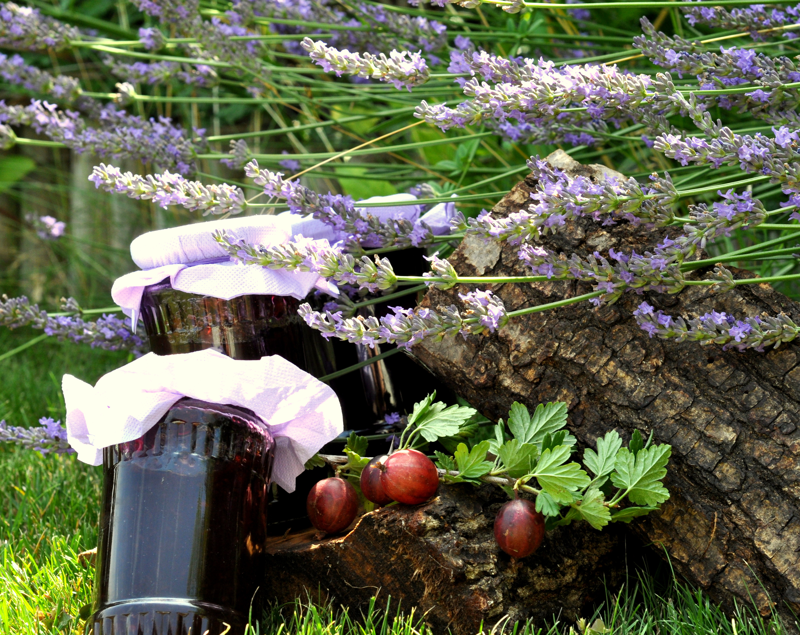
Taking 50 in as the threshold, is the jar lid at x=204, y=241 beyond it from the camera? No
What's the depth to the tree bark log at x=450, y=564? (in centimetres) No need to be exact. Close to 49 cm.
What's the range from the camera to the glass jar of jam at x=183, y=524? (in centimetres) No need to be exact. It's 49 cm away.
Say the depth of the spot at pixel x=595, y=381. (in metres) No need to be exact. The depth is 0.52 m.
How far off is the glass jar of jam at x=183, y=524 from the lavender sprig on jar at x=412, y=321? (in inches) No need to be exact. ~5 in
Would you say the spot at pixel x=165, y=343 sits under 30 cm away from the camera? No
